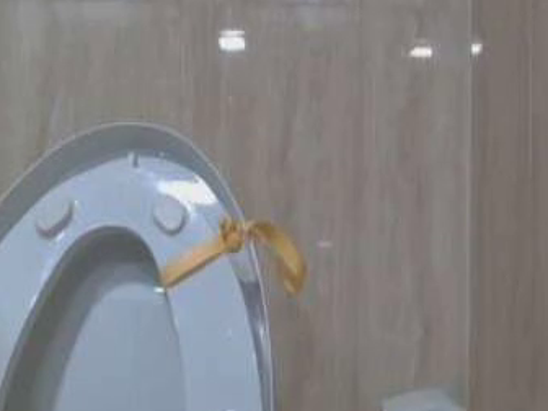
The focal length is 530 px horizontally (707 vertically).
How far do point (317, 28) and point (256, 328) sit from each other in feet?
1.556

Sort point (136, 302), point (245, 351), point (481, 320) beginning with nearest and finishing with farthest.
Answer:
point (245, 351) < point (136, 302) < point (481, 320)

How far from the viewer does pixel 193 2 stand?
91.5 cm

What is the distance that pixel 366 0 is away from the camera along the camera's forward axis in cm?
89.3

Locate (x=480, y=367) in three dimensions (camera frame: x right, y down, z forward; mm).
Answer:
(301, 176, 729)

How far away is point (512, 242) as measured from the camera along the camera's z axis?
621mm

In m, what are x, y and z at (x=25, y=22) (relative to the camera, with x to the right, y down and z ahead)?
(-0.403, -0.220, 0.932)

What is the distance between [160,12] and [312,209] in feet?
1.146

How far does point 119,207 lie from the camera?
0.618 m

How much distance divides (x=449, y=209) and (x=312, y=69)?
281mm

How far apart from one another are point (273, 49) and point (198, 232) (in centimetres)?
38.1

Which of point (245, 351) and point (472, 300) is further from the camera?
point (472, 300)

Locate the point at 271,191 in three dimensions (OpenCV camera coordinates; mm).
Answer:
(-3, -15, 865)

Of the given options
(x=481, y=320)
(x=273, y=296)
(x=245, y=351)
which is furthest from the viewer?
(x=273, y=296)

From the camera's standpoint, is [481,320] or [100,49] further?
[100,49]

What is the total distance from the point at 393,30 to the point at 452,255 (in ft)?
0.966

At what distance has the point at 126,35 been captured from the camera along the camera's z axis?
0.918m

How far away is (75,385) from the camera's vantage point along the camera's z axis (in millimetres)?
607

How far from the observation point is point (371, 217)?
83.9 centimetres

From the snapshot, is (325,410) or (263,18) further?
(263,18)

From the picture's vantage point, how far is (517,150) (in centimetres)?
61.7

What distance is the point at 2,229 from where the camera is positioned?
642 mm

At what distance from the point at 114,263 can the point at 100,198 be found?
5.8 cm
